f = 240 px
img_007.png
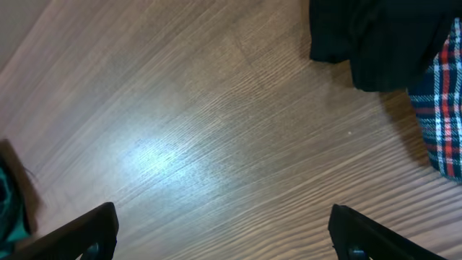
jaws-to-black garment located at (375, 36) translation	12.4cm to the right, 6.1cm up, 14.1cm forward.
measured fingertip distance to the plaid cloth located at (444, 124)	23.2cm.
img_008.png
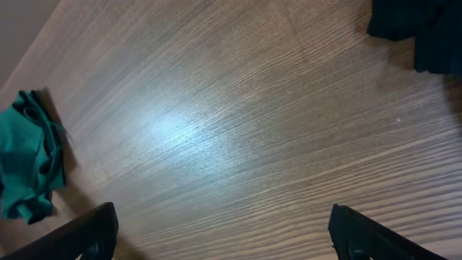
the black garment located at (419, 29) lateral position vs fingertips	16.7cm to the right.
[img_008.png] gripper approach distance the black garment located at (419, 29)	15.2cm.
